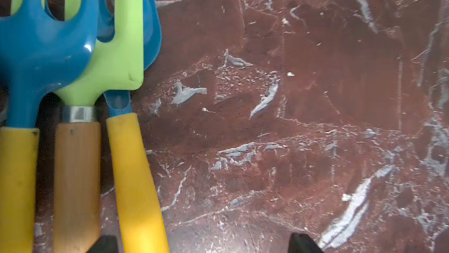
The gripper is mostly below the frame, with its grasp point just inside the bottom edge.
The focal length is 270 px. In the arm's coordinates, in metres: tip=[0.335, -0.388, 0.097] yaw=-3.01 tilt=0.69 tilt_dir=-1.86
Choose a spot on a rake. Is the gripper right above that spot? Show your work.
Rake: pixel (140, 208)
Spot straight below the gripper: (163, 199)
Gap right in the picture ≈ -0.016 m
Gap up in the picture ≈ 0.000 m
Picture right, in the arm's axes = (cos(yaw), sin(yaw)) = (cos(-3.01), sin(-3.01)) = (-0.991, -0.131)
Picture up, in the arm's axes = (-sin(yaw), cos(yaw)) = (0.131, -0.991)
Move = gap right × picture right + gap up × picture up = -0.016 × (-0.991, -0.131) + 0.000 × (0.131, -0.991) = (0.016, 0.002) m
Goal = tip + move = (0.335, -0.388) + (0.016, 0.002) = (0.351, -0.386) m
Distance to move = √(0.016² + 0.002²) = 0.016 m
Lined up (within 0.02 m)? 0.016 < 0.02, so yes
